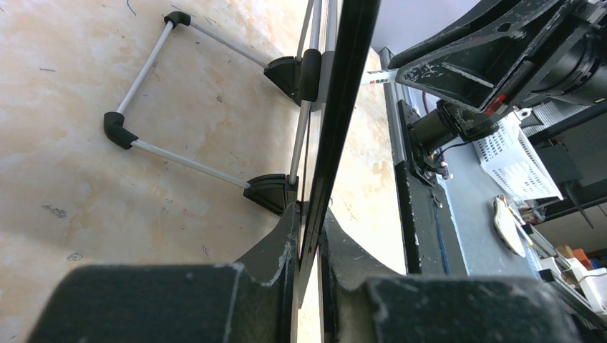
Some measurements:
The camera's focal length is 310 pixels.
How much distance lies between point 85,178 and point 85,111, point to point? Give it in centimeters. A rough figure will do. Format: JSON -> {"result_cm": 5}
Estimate how far from the lens point 112,229 is. Give it in centimeters. A rough figure will do. Format: JSON -> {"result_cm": 17}
Distance from point 431,241 to point 60,273? Give it in centimeters. A rough figure will do. Format: JSON -> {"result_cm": 40}
